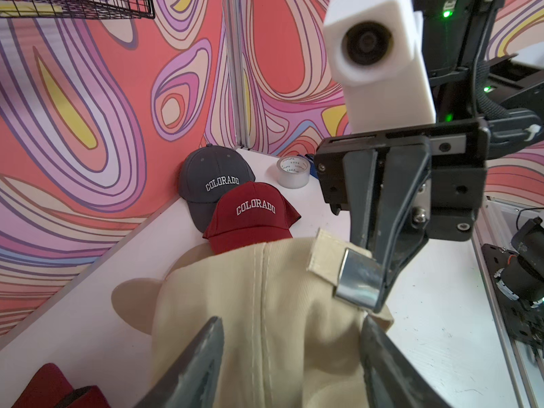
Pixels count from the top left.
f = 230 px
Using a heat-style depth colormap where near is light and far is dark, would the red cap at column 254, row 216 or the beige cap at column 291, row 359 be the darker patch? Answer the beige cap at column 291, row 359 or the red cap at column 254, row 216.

the red cap

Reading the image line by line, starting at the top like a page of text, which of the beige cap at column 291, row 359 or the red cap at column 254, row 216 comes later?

the beige cap

